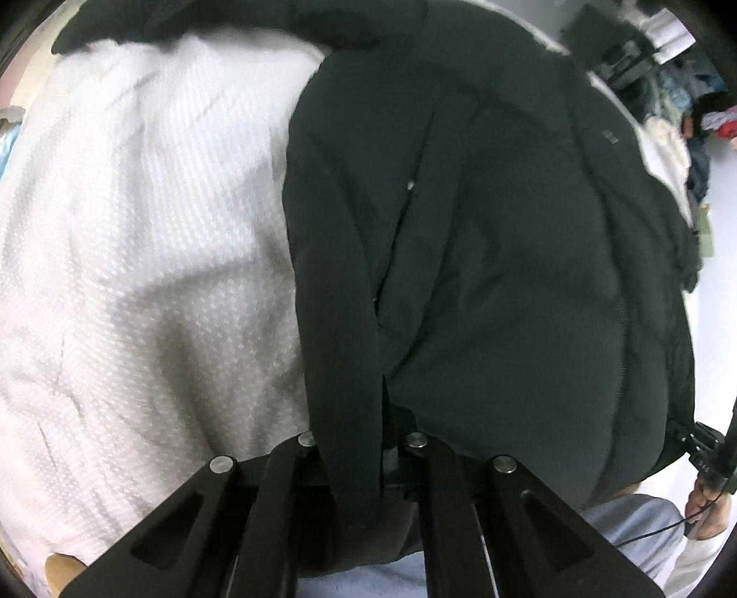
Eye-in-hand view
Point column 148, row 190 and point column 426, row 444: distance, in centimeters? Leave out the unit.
21.9

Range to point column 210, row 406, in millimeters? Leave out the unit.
141

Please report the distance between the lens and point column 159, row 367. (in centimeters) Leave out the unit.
13.1

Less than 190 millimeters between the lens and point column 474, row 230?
yes

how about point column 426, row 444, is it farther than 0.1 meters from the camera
no

